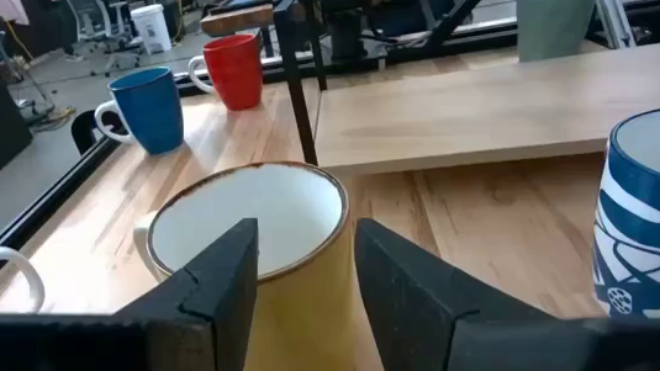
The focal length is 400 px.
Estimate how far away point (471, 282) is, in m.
0.069
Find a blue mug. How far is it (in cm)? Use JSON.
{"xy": [147, 106], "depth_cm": 51.8}
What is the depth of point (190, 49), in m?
5.255
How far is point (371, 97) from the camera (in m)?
0.467
